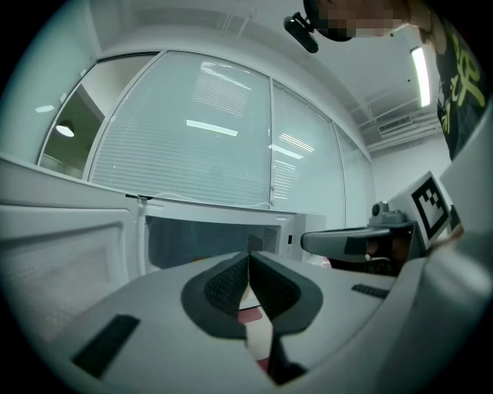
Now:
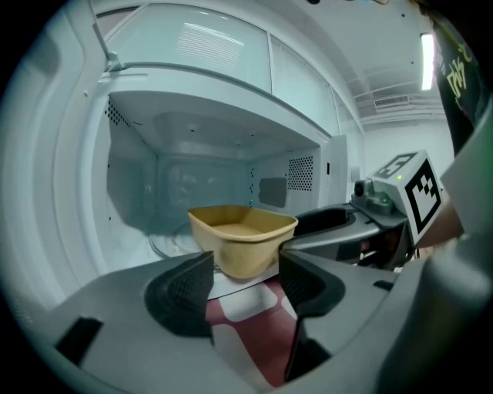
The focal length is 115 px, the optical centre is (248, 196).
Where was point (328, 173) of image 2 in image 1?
[290, 243]
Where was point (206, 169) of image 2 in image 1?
[210, 223]
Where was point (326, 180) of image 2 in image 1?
[287, 248]
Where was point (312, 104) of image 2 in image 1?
[312, 145]
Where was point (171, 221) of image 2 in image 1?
[182, 260]
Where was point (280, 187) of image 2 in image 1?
[260, 245]
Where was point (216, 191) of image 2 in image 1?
[217, 239]
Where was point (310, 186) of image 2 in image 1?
[275, 252]
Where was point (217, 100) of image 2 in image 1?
[202, 221]
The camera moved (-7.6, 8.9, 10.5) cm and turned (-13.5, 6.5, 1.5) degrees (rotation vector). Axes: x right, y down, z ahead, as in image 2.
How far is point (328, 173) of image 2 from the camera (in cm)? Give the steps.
Same point in image 1: (290, 243)
Lens distortion: too large to triangulate
Estimated depth: about 19.1 cm
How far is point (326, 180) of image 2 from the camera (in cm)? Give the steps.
Same point in image 1: (287, 248)
Lens distortion: too large to triangulate
Estimated depth: about 18.9 cm
